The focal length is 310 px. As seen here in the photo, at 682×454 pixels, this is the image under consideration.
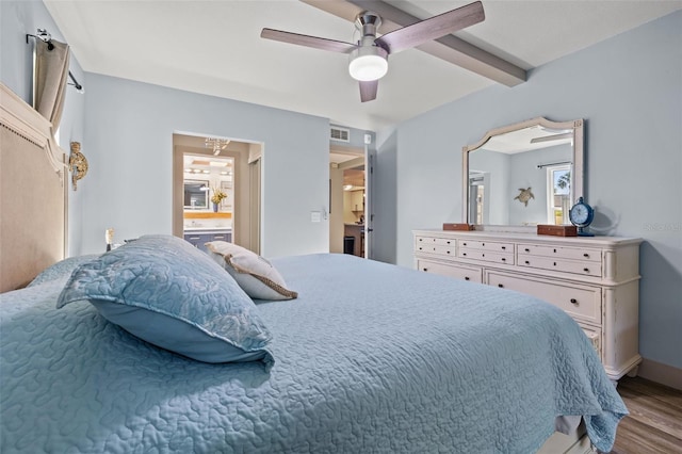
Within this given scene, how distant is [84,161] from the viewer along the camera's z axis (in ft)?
8.57

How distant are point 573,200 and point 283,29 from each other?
2.73m

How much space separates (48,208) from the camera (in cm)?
178

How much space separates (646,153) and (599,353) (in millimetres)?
1476

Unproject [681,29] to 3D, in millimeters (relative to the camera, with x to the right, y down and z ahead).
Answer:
(2306, -1339, 2082)

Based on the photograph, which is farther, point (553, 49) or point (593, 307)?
point (553, 49)

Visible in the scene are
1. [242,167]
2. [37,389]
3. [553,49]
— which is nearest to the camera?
[37,389]

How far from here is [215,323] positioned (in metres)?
0.68

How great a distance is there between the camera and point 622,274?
84.1 inches

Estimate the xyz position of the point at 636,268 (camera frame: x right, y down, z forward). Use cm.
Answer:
(217, 30, 226)

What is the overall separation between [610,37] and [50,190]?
4.07m

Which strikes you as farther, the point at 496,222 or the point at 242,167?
the point at 242,167

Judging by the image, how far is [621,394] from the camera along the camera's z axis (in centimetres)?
207

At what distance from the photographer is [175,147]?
468cm

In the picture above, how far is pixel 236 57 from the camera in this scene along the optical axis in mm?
2693

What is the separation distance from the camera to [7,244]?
1279 millimetres

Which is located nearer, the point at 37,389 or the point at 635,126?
the point at 37,389

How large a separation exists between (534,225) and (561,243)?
2.11 ft

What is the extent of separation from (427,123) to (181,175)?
3730mm

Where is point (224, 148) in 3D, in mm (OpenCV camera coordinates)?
(-1926, -1293, 5074)

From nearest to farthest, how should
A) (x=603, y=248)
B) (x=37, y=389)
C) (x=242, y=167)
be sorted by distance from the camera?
(x=37, y=389), (x=603, y=248), (x=242, y=167)

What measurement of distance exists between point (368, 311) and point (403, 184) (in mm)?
3641

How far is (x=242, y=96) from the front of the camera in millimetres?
3609
